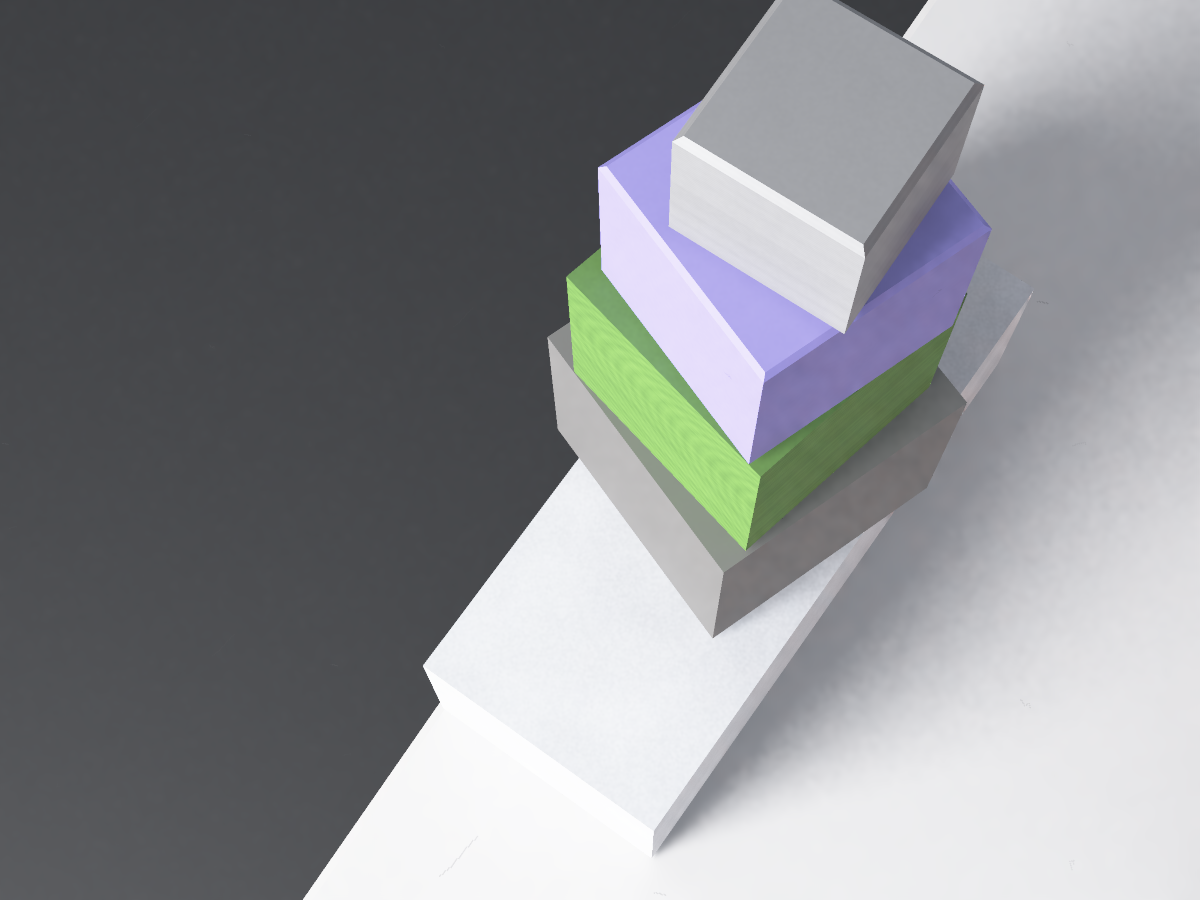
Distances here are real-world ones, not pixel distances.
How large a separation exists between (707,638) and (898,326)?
4.58 inches

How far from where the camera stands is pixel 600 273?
310 millimetres

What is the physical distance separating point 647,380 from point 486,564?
81.5 cm

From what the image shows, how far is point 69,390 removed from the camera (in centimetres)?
115.6

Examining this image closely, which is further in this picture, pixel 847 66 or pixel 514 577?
pixel 514 577

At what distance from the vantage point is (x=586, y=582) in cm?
39.1

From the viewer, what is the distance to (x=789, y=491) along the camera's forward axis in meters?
0.33

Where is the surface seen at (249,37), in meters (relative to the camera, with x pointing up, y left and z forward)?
(0.242, 0.205, 1.220)

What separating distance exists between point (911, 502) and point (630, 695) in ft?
0.29

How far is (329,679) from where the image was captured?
110.5 cm

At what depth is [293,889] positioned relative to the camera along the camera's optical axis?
3.518 feet

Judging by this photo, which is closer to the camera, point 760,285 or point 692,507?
point 760,285

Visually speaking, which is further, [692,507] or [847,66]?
[692,507]

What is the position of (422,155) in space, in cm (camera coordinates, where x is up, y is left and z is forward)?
(16.9, 10.2, 119.6)

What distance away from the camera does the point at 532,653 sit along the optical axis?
1.269 feet

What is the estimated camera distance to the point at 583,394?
0.35 metres

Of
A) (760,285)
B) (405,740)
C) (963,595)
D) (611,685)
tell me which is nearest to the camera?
(760,285)

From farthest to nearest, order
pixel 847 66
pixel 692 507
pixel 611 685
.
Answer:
1. pixel 611 685
2. pixel 692 507
3. pixel 847 66

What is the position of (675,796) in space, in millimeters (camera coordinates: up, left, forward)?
(-63, -14, 378)

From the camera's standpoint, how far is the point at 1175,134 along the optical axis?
464 mm

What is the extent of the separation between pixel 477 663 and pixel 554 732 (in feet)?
0.06

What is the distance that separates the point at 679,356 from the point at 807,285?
4.2 cm

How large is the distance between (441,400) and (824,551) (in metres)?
0.78
